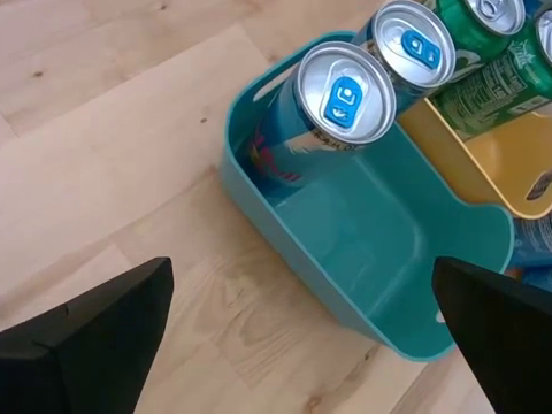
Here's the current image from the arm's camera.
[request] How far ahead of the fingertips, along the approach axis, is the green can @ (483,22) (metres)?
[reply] 0.172 m
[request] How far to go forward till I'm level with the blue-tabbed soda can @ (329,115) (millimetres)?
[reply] 81 mm
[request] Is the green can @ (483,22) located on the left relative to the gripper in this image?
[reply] No
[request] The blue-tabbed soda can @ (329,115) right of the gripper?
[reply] Yes
